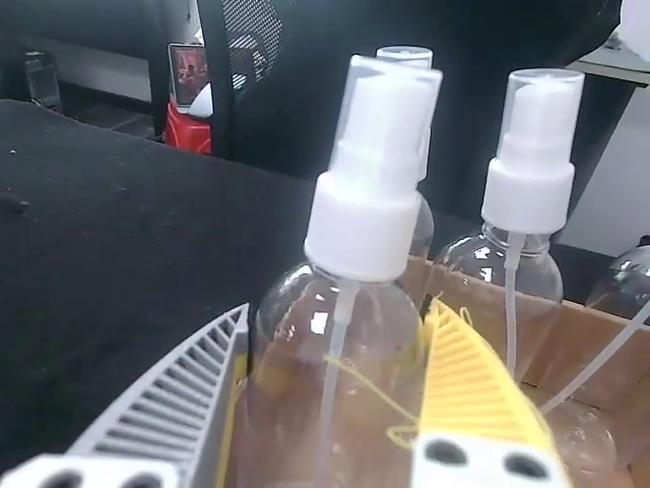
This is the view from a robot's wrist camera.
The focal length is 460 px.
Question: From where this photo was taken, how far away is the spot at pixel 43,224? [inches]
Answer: 14.9 in

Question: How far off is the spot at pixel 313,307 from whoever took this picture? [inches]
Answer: 4.2 in

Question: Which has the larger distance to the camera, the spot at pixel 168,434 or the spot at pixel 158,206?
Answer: The spot at pixel 158,206

